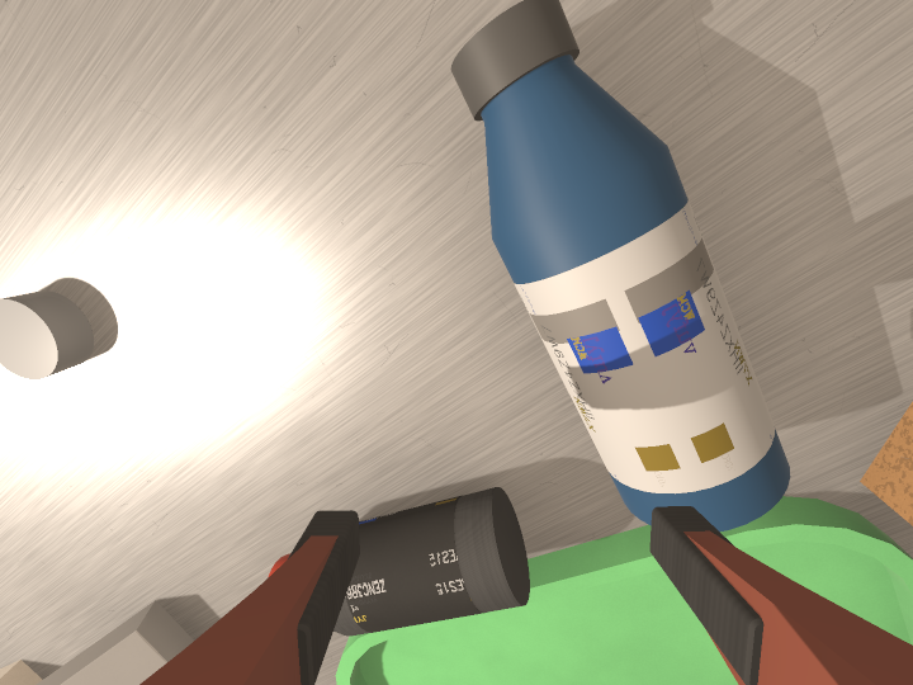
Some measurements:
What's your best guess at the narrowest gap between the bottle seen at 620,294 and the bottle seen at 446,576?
0.04 m
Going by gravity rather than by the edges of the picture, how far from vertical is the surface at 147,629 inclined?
27 degrees
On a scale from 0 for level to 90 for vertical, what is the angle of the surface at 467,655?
0 degrees
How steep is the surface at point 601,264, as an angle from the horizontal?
7 degrees
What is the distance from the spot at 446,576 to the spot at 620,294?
0.11 m
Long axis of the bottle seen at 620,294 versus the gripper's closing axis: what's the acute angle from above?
62 degrees
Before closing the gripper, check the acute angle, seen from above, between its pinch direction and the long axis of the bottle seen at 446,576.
22 degrees
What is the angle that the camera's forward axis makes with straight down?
21 degrees
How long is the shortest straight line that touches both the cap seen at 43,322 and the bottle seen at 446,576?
0.12 m
